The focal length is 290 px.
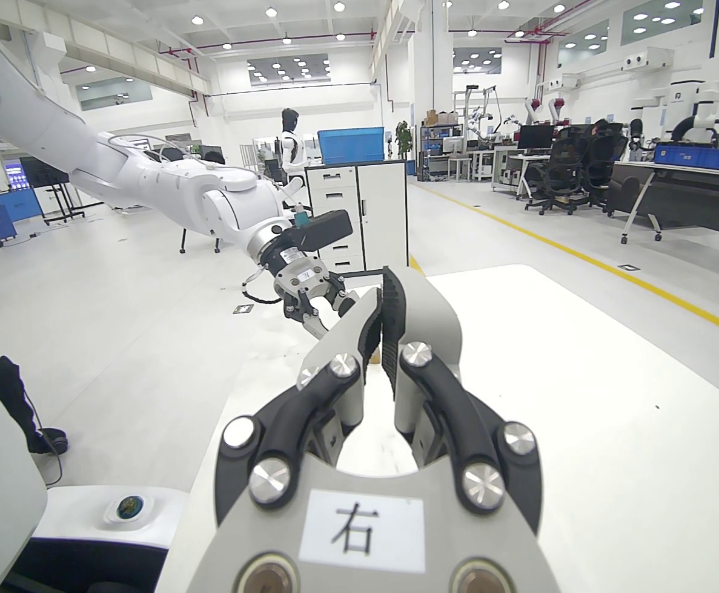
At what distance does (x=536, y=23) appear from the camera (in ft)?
17.434

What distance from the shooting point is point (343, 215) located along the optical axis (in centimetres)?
34.6

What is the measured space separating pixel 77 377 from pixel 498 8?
7780 millimetres

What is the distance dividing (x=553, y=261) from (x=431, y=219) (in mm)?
1831

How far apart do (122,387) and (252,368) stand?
4.730 feet

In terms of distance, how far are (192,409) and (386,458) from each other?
125.6cm

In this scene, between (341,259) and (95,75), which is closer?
(341,259)

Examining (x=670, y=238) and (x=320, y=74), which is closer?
(x=670, y=238)

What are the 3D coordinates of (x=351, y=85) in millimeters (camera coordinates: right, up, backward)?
(-151, 4454, -5761)

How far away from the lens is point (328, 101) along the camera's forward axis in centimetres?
584.8

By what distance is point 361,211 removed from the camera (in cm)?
204.6

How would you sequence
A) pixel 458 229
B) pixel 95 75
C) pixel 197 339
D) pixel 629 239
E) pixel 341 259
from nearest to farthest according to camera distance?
pixel 197 339 < pixel 341 259 < pixel 629 239 < pixel 458 229 < pixel 95 75

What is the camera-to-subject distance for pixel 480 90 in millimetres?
5602

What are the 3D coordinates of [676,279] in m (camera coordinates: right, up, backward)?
(2.166, 0.112, -1.785)

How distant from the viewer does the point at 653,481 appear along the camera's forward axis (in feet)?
0.744

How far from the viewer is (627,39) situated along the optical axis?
4.279m

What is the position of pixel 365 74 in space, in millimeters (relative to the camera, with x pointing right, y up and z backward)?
(153, 4707, -5759)

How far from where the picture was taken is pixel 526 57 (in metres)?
5.458

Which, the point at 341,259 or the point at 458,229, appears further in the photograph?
the point at 458,229

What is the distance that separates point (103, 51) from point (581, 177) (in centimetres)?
756.7

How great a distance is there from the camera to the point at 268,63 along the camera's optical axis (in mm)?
5598

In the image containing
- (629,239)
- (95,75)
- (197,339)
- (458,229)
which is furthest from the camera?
(95,75)

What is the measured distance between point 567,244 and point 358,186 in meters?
2.039
